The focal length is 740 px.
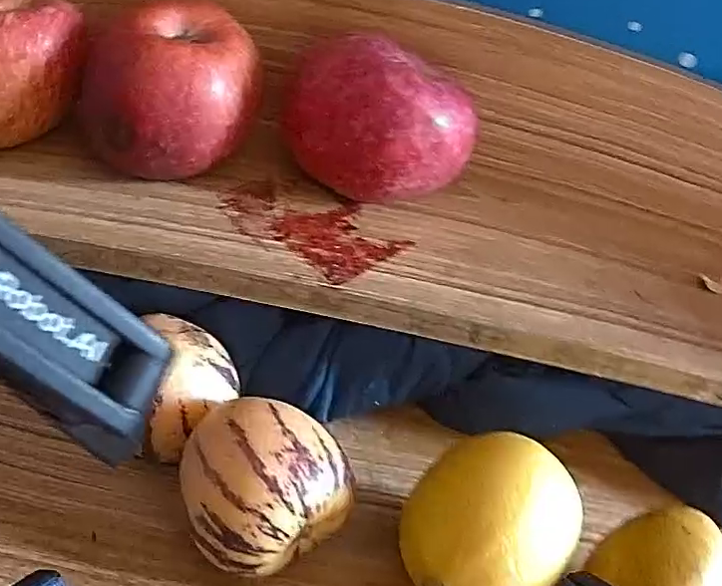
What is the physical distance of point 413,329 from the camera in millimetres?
234

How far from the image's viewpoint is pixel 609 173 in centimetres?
30.3

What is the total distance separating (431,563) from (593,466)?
11.0 cm

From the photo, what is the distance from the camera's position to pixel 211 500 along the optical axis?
192 mm

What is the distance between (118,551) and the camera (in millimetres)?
210

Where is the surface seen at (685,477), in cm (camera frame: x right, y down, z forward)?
(13.0, 6.9, 27.0)

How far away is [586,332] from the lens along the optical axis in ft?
0.777

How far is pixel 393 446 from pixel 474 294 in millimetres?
67

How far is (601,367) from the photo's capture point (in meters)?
0.236

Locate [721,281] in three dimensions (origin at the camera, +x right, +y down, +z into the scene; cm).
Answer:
(14.6, -0.9, 27.9)

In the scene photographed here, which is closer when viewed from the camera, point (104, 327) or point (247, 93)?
point (104, 327)

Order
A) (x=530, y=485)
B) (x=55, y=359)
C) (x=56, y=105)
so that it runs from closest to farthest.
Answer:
(x=55, y=359) → (x=530, y=485) → (x=56, y=105)

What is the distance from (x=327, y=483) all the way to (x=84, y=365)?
3.96 inches

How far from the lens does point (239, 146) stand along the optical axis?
0.281 m

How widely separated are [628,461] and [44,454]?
22.3 centimetres

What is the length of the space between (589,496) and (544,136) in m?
0.144

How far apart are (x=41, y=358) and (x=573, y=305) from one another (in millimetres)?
182

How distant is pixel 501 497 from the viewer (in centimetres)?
19.7

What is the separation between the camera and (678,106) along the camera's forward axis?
28.1cm

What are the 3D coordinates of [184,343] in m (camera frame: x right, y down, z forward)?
(-0.054, 0.015, 0.227)

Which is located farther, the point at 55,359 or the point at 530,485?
the point at 530,485

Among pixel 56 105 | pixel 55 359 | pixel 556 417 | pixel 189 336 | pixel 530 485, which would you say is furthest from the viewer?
pixel 556 417

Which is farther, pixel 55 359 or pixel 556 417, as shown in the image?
pixel 556 417
